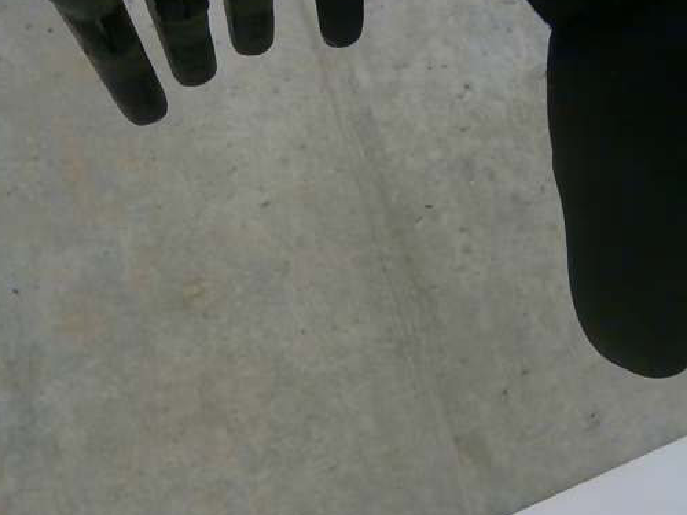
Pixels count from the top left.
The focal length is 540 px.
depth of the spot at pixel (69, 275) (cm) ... 65.2
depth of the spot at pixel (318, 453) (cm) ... 67.8
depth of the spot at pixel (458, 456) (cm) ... 70.6
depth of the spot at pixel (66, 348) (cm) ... 64.4
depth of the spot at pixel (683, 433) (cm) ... 75.9
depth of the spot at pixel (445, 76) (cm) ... 75.3
